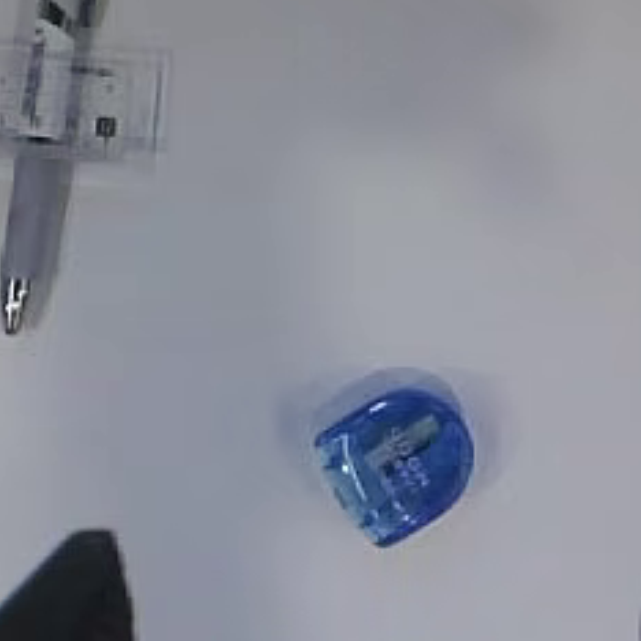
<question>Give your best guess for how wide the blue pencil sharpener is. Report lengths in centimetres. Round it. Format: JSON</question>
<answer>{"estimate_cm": 4}</answer>
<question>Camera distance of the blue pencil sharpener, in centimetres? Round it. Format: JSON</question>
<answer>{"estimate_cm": 36}</answer>
